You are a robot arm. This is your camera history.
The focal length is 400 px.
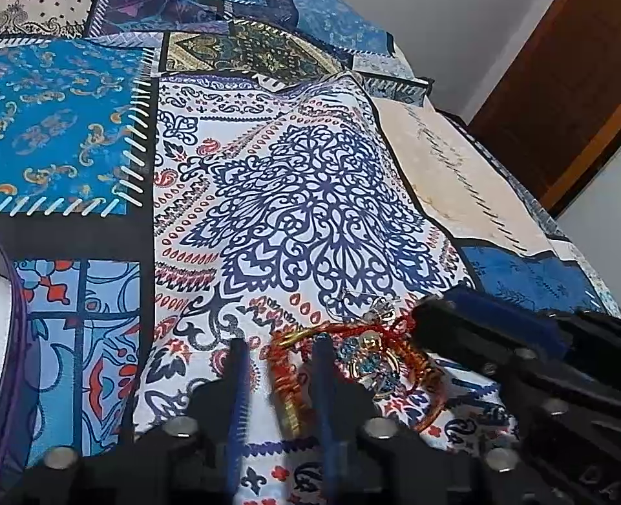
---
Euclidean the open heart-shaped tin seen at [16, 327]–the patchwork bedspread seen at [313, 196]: 13 cm
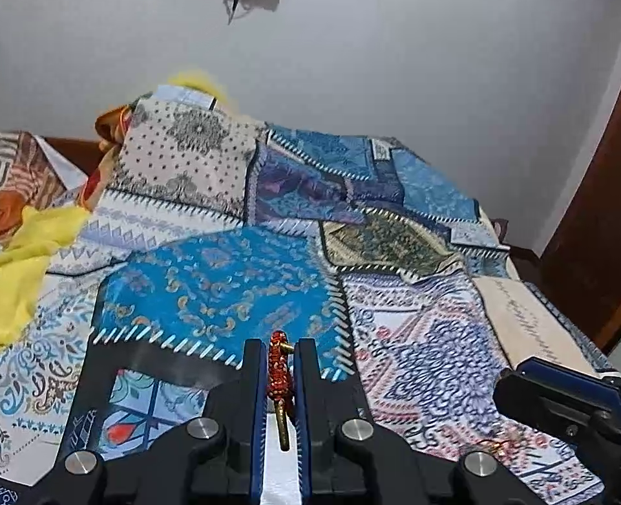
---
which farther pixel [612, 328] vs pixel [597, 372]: Pixel [612, 328]
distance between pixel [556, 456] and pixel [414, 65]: 154 cm
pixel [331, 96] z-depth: 148 cm
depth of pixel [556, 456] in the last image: 24 cm
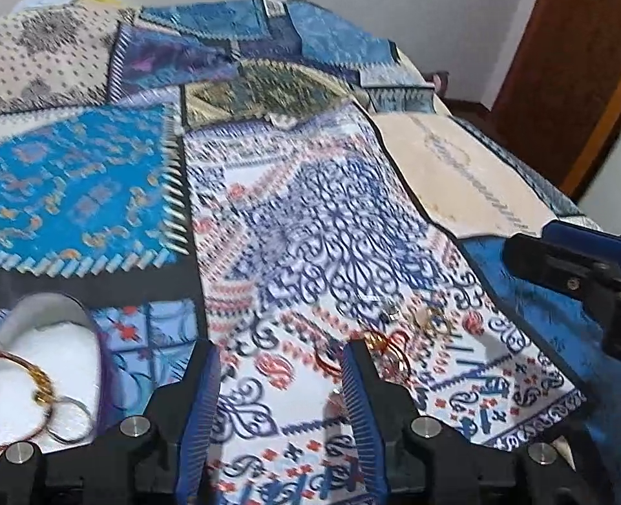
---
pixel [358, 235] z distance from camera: 22 cm
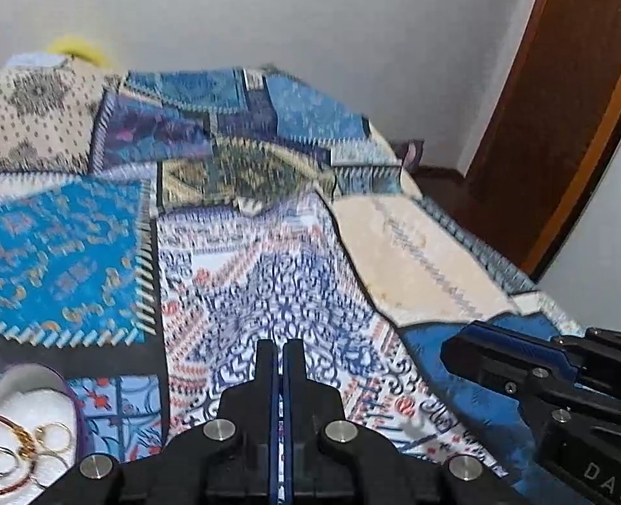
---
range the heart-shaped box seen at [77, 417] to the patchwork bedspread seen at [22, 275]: 15 cm
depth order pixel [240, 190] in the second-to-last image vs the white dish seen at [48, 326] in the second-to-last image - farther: Pixel [240, 190] in the second-to-last image
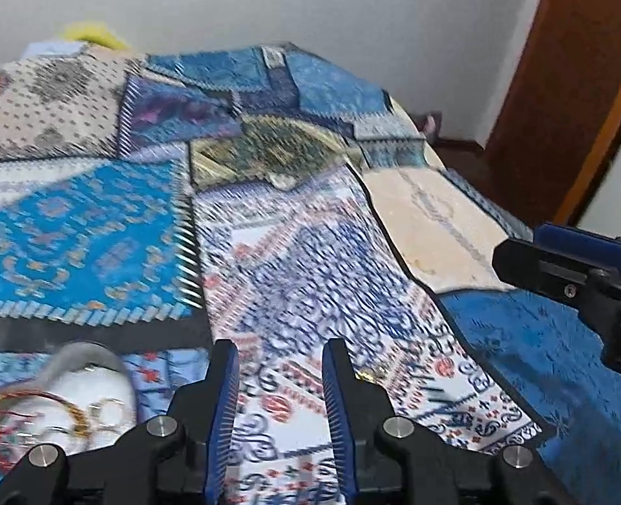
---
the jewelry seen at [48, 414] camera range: 17 cm
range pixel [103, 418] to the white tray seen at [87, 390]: 2 cm
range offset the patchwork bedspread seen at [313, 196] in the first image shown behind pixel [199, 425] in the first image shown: 10 cm
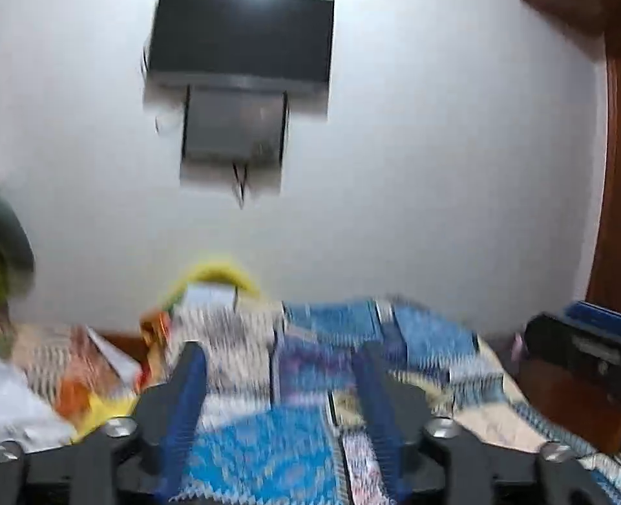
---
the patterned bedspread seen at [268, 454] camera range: 47 cm
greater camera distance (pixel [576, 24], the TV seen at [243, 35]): Pixel [576, 24]
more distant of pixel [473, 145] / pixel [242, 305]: Pixel [473, 145]
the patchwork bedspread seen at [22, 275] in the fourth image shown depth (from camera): 25 cm
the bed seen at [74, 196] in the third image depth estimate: 25 cm
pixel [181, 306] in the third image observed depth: 21 cm
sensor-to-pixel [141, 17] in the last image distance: 135 cm
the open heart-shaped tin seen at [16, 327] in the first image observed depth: 10 cm
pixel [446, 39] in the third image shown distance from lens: 169 cm
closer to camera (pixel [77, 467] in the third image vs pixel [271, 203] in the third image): Pixel [77, 467] in the third image
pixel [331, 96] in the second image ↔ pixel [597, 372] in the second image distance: 136 cm
